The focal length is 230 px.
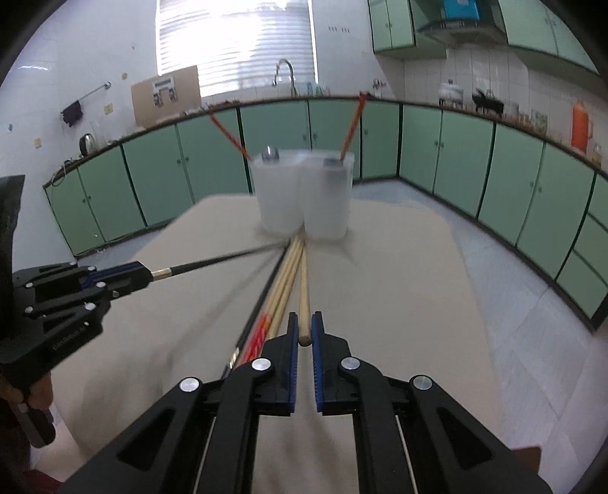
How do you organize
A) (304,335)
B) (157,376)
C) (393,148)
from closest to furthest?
(304,335)
(157,376)
(393,148)

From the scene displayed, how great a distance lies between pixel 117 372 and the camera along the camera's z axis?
17.9cm

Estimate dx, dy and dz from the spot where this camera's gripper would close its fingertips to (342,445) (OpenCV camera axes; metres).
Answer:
(0.028, 0.106, 0.006)

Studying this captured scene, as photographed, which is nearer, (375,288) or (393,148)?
(375,288)

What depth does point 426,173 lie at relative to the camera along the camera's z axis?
165.6 centimetres

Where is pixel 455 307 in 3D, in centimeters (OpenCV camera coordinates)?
(18.0, 5.7, 23.1)

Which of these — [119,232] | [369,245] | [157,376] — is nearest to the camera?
[157,376]

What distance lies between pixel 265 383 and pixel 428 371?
17.8cm

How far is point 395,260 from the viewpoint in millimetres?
310

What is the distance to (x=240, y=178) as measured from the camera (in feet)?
5.177

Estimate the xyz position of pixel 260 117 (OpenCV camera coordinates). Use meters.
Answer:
(-0.295, -0.958, 1.365)

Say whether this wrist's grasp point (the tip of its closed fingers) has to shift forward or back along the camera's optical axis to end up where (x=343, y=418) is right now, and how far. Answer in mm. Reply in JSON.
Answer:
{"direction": "forward", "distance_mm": 25}

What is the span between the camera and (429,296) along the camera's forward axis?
0.251 metres

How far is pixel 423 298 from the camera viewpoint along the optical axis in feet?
0.816

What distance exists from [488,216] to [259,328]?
1.632 meters

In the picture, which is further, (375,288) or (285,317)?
(375,288)

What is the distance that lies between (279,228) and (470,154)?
60.92 inches

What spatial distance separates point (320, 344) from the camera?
9.1 cm

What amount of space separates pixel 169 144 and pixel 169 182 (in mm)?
280

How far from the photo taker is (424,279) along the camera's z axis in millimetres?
273

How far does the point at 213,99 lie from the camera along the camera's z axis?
1582 millimetres

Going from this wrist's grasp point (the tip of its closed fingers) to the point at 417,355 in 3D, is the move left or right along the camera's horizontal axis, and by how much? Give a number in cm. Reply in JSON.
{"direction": "right", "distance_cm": 10.7}

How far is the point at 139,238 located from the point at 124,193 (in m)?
0.378

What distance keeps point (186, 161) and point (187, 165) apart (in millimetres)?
32

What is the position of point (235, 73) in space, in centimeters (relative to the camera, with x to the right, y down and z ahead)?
(-59.8, -162.0, 150.1)

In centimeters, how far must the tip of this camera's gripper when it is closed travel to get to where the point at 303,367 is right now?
9.2

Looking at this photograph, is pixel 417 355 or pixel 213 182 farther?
pixel 213 182
